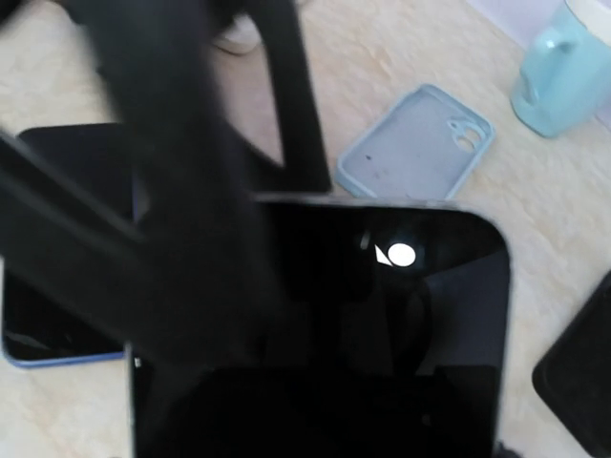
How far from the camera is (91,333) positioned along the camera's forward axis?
0.722ft

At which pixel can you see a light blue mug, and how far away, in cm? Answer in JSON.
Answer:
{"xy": [563, 72], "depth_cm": 35.4}

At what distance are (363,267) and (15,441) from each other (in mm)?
194

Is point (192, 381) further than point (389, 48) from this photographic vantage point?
No

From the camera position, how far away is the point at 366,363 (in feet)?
0.279

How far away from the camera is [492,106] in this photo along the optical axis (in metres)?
0.421

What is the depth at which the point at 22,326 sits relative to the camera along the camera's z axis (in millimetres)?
213

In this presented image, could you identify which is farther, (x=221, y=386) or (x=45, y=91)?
(x=45, y=91)

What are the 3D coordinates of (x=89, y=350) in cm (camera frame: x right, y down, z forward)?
(-10.0, 5.7, 21.6)

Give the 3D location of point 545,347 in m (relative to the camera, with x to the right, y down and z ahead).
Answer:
(0.158, 0.076, 0.290)

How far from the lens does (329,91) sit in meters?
0.371

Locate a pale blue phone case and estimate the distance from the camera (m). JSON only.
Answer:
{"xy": [415, 143], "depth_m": 0.358}

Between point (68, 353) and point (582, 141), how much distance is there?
0.469 m

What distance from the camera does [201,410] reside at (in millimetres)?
86

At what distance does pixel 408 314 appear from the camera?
0.279 ft

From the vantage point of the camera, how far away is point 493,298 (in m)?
0.084

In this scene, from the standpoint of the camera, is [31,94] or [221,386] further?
[31,94]

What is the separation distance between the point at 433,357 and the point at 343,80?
1.080 ft

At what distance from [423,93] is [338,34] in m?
0.094
